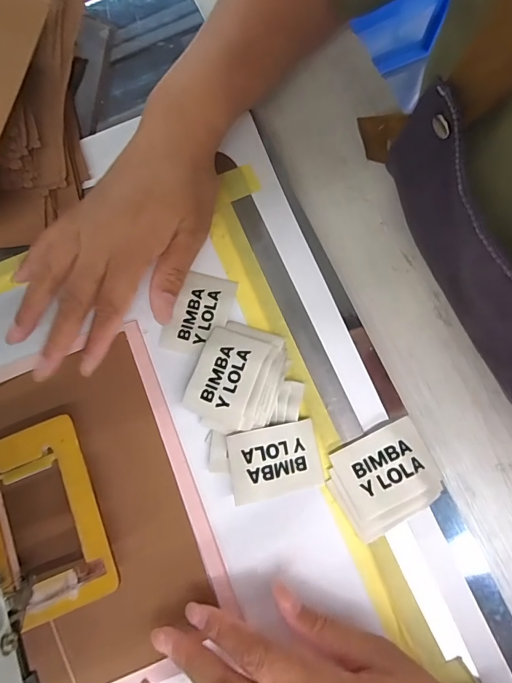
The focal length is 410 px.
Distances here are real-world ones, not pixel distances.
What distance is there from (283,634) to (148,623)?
8.1 centimetres

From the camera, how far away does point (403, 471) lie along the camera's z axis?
247 millimetres

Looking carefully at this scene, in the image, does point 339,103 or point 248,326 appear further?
point 339,103

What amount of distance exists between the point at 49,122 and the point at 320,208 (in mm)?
212

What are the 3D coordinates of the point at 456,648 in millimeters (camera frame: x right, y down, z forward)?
(111, 171, 239)

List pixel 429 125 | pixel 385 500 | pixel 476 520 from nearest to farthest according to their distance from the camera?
pixel 429 125, pixel 385 500, pixel 476 520

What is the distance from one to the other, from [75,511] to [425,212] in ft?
0.873

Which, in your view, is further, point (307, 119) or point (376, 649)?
point (307, 119)

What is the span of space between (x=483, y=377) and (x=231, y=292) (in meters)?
0.185

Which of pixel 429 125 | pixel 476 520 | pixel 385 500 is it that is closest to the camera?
pixel 429 125

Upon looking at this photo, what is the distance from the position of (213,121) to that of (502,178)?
0.574 feet

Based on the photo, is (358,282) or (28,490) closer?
(28,490)

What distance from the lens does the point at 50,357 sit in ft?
0.815

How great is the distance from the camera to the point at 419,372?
28.8cm

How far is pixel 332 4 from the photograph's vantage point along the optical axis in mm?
270

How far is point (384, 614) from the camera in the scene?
0.241m

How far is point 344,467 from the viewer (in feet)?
0.829

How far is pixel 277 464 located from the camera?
24.9 cm

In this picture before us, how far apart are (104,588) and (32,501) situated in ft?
0.240

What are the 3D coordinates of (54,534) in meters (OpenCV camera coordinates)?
(-0.127, 0.120, 0.254)

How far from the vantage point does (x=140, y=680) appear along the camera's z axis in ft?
0.777

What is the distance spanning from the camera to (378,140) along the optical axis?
0.265 metres

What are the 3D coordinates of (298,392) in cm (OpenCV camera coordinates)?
(2.7, 3.2, 26.1)
